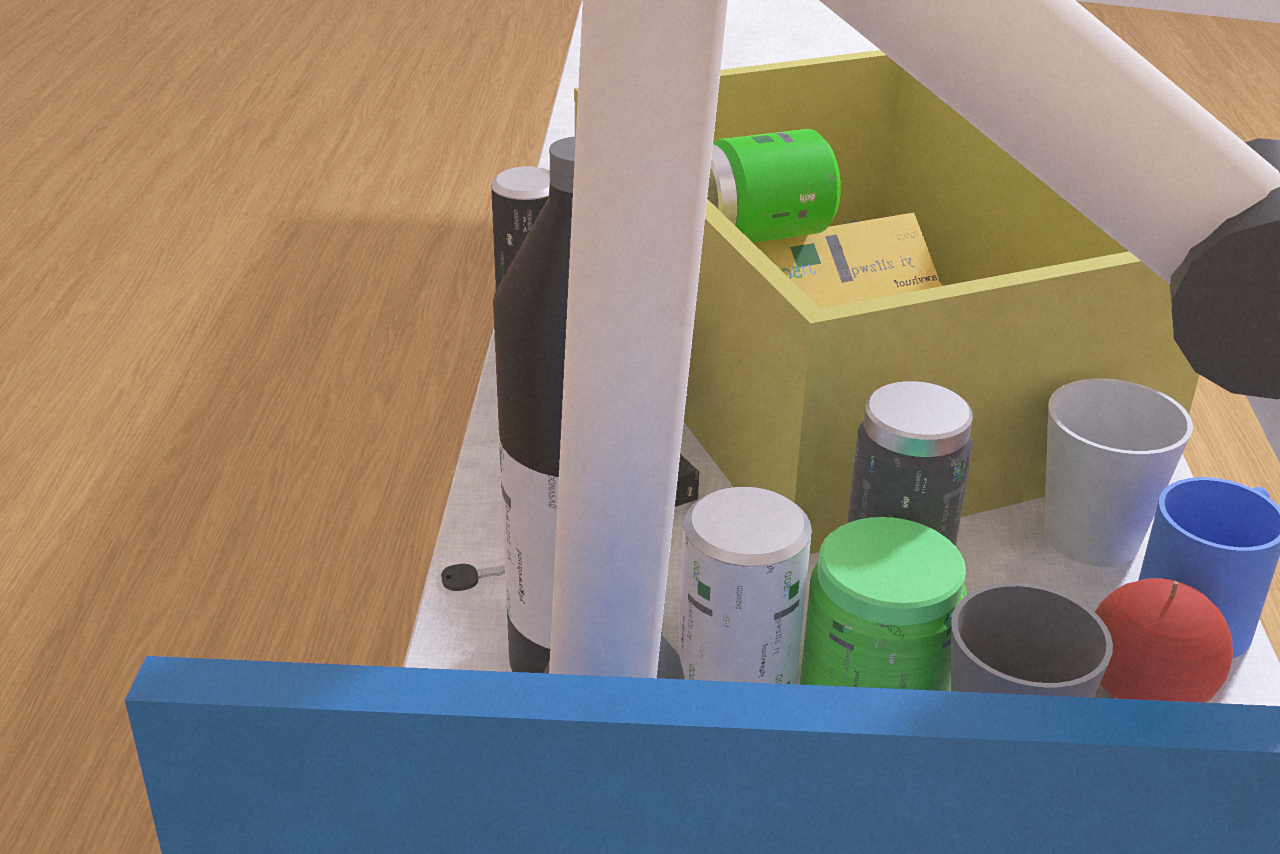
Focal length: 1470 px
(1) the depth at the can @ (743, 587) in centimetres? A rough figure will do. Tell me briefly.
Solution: It's roughly 74 cm from the lens.
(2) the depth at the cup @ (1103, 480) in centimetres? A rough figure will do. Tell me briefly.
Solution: It's roughly 88 cm from the lens.
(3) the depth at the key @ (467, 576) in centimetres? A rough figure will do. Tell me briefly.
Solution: It's roughly 90 cm from the lens.
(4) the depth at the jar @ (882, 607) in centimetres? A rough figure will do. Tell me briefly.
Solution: It's roughly 74 cm from the lens.
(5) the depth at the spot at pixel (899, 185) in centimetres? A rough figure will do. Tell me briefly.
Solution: It's roughly 127 cm from the lens.
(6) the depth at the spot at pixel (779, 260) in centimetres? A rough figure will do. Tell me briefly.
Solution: It's roughly 106 cm from the lens.
